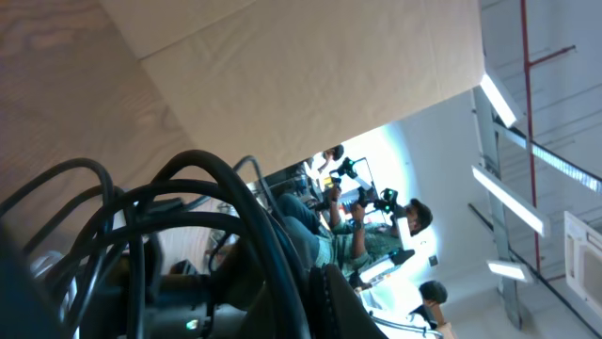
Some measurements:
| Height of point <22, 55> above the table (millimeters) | 0 |
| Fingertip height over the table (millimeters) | 319 |
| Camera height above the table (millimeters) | 343 |
